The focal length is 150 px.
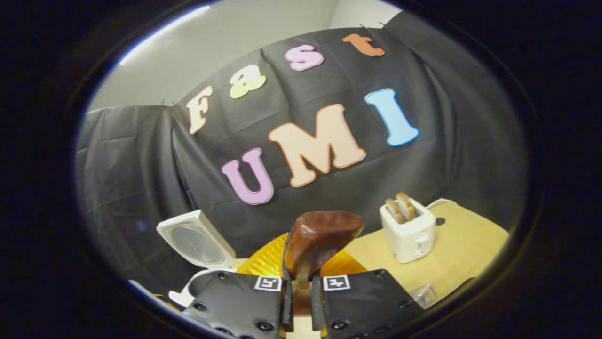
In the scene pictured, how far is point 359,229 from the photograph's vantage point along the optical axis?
6.4 cm

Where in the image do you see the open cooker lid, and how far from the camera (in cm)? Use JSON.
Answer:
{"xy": [197, 242], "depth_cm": 31.3}

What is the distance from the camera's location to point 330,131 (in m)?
0.625

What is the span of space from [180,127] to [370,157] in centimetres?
109.3

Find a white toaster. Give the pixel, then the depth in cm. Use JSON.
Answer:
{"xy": [409, 230], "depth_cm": 28.1}

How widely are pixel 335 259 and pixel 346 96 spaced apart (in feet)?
2.417

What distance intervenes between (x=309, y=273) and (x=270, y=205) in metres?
0.674

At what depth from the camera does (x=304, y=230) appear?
0.204 feet

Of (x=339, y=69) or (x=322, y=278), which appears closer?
(x=322, y=278)

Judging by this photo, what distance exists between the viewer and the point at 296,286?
0.074 meters

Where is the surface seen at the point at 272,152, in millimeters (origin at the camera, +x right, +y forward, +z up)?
(-129, 675, 109)

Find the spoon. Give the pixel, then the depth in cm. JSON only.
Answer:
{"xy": [320, 240], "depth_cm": 6.0}

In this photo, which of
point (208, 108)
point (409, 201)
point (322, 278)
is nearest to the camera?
point (322, 278)

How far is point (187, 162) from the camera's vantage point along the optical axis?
0.697m

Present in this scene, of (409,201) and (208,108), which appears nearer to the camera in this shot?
(409,201)

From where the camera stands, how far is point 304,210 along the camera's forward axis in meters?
0.689

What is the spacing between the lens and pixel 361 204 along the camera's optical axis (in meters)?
0.624

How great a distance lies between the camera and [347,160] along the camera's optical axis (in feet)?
2.038

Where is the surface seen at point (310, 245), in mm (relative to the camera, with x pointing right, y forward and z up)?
(4, 60, -36)
